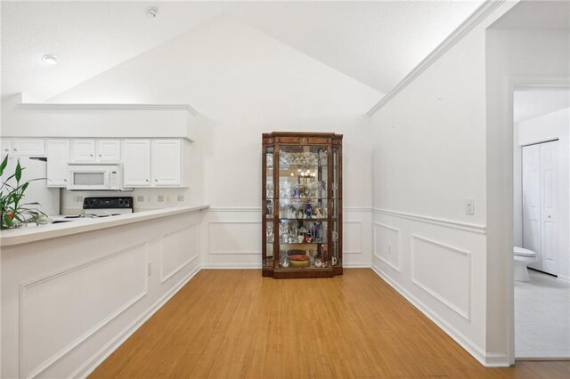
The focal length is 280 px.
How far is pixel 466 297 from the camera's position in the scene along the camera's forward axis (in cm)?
217

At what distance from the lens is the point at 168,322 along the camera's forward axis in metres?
2.54

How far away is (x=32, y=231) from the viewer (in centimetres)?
140

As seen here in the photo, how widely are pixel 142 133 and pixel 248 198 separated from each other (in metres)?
1.80

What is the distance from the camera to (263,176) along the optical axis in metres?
4.01

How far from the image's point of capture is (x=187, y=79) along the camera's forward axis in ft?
14.5

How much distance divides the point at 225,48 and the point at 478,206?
4.11 meters

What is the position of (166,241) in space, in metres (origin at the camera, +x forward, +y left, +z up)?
(3.11, 1.33, -0.59)

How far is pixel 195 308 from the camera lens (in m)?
2.87

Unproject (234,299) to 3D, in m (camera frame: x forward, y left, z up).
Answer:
(3.11, 0.57, -1.24)

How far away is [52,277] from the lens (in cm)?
156

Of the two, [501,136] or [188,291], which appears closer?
[501,136]

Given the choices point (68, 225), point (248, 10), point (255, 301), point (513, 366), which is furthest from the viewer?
point (248, 10)

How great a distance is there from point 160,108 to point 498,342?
4.51m

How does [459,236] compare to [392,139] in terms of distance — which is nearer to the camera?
[459,236]

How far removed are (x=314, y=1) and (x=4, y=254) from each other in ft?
11.2

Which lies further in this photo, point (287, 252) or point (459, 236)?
point (287, 252)

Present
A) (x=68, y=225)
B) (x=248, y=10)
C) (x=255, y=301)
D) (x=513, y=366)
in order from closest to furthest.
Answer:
(x=68, y=225), (x=513, y=366), (x=255, y=301), (x=248, y=10)

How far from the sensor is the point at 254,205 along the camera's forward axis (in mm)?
4410

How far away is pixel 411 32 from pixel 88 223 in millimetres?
3335

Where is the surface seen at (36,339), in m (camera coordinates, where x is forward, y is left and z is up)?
(1.46, 1.31, -0.79)

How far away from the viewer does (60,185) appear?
400 centimetres

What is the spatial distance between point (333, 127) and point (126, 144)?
313 centimetres
